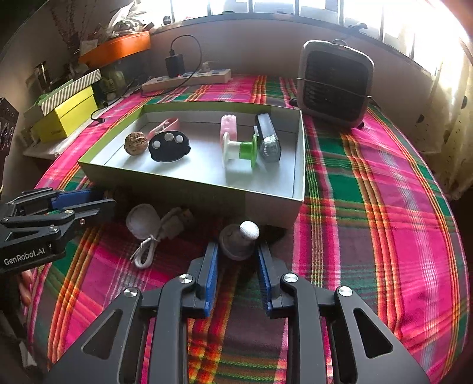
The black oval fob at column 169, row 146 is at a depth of 180 mm.
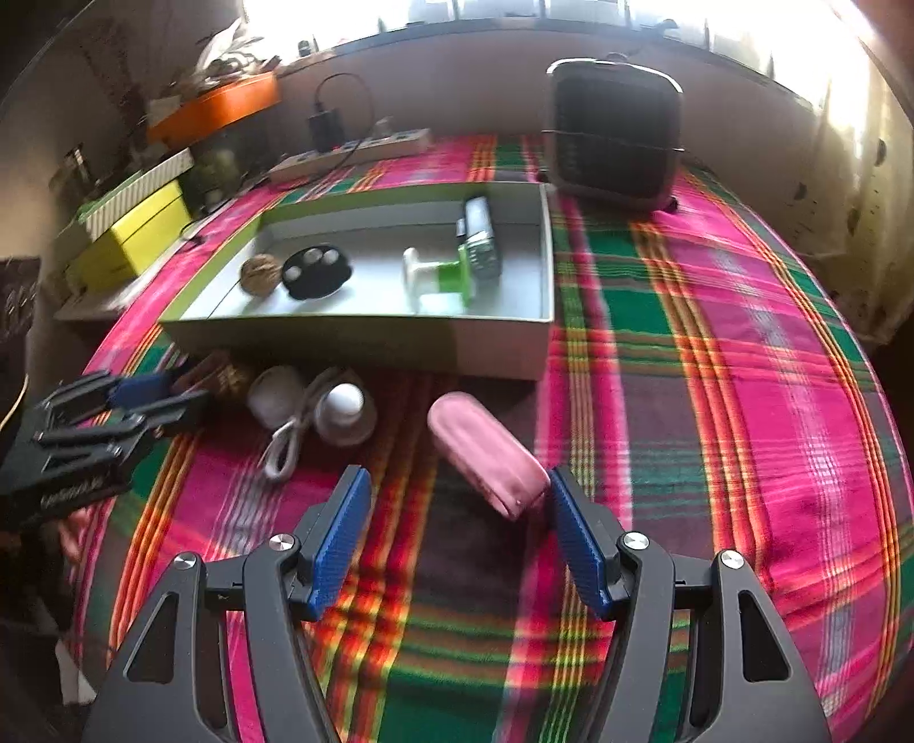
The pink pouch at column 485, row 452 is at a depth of 113 mm.
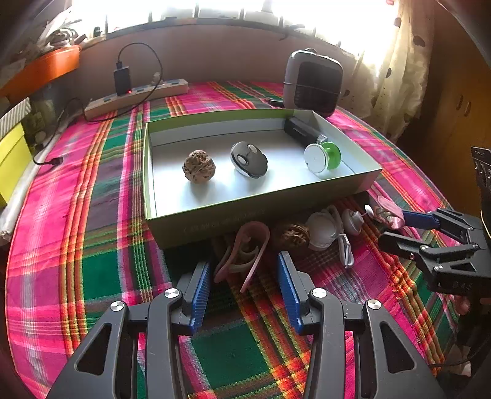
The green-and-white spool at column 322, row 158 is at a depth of 183 mm.
